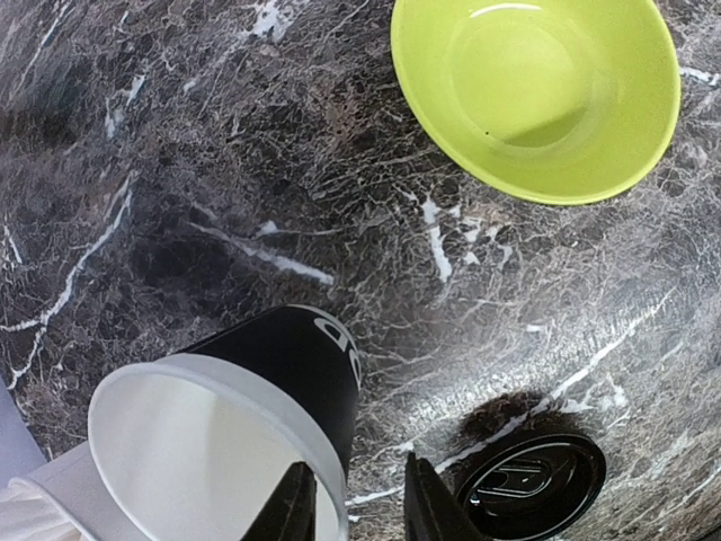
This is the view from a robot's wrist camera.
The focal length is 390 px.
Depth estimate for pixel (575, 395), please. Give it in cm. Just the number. 17.8
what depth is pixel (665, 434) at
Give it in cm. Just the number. 17.1
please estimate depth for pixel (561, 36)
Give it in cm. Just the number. 13.5
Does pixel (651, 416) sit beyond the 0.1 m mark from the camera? yep
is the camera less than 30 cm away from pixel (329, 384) yep
